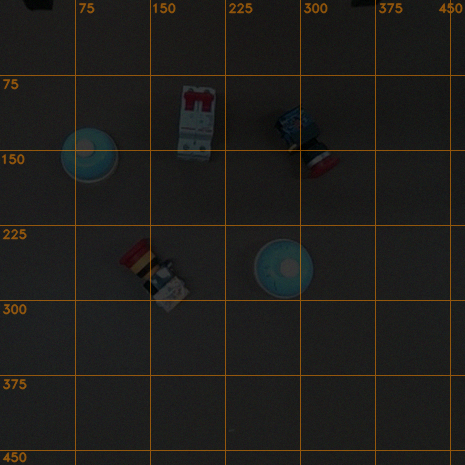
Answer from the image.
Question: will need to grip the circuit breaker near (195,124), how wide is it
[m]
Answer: approx. 0.036 m

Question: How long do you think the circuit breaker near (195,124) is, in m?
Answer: approx. 0.079 m

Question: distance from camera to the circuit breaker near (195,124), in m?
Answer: approx. 0.520 m

